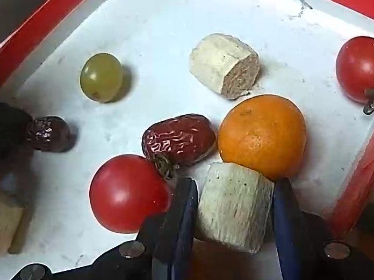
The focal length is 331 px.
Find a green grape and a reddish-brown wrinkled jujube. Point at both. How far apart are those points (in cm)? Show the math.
Green grape: at (100, 76), depth ≈ 15.5 cm
Reddish-brown wrinkled jujube: at (178, 141), depth ≈ 13.2 cm
Offset across the image ≈ 5.2 cm
Depth offset = 15.5 − 13.2 = 2.3 cm
Total distance = √(offset across the image² + depth offset²) = √(5.2² + 2.3²) = 5.7 cm
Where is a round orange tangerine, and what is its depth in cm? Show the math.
Position in the image: (262, 134)
Edge pixels: (224, 117), (306, 150)
Size in the image = √((306 − 224)² + (150 − 117)²) = 88 px
Real size ≈ 3.3 cm
Distance from the camera = focal length × real size ÷ size in the image = 331 × 3.3 ÷ 88 = 12.4 cm
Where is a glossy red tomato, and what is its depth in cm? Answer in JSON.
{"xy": [128, 192], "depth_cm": 11.3}
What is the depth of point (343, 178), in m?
0.13
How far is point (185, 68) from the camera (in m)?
0.17
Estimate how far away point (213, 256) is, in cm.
12.2
